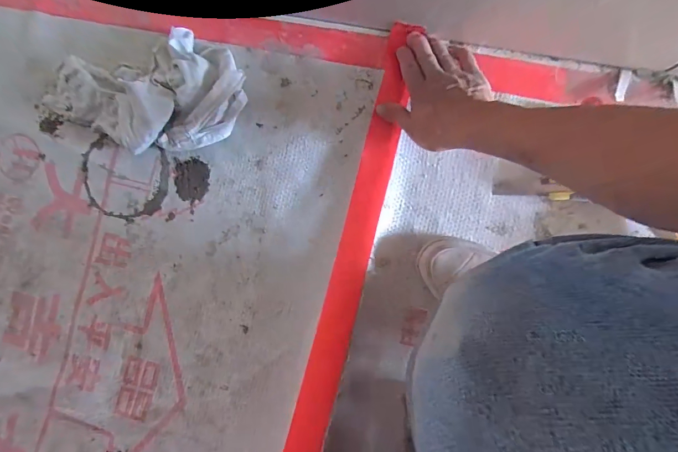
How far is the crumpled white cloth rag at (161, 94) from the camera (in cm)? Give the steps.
Edge pixels: (38, 109), (233, 56)
Physical size ~ 26.2 cm
Size in the image = sqrt((233 - 38)**2 + (109 - 56)**2) = 202 px
Focal length ~ 360 px
Distance from the camera = focal length * physical size / size in the image = 360 * 26.2 / 202 = 46.7 cm
